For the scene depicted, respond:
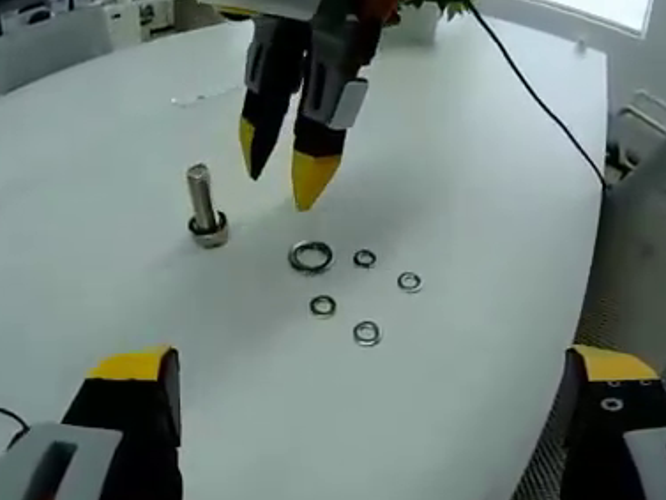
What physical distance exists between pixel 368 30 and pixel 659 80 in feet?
8.980

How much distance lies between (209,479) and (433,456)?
122 mm

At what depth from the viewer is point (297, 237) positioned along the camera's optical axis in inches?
12.27

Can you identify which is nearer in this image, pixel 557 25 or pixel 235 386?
pixel 235 386

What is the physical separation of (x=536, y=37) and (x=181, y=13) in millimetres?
2909

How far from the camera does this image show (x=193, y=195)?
0.271 metres

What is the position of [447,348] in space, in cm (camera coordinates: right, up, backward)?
(7.5, -6.8, -23.6)

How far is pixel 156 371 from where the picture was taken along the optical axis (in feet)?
0.317

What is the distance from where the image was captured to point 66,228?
0.986 ft

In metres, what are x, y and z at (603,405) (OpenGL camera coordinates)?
(0.065, -0.042, -0.069)

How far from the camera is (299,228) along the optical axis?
1.051 feet

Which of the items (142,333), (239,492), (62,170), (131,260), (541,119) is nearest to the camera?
(239,492)

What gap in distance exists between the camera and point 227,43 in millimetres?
828

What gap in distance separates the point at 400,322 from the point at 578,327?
5.84 inches

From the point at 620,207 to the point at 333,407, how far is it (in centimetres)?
39.3

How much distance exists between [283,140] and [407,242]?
21.7cm

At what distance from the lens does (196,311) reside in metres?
0.251

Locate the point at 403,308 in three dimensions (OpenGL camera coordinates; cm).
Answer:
(5.0, -4.2, -26.2)

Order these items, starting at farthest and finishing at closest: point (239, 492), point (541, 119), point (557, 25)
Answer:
1. point (557, 25)
2. point (541, 119)
3. point (239, 492)

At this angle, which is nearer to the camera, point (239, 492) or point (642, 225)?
point (239, 492)

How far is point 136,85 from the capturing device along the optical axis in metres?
0.600

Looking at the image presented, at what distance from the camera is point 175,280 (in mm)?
271

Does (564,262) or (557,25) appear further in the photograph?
(557,25)
